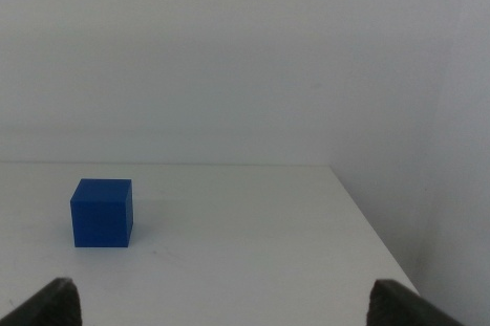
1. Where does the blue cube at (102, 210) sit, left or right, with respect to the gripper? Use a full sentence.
For alignment with the blue cube at (102, 210), the direction of travel is left.
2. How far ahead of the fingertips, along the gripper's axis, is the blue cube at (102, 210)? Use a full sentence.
Looking down the gripper's axis, the fingertips are behind the blue cube at (102, 210) by 0.31 m.
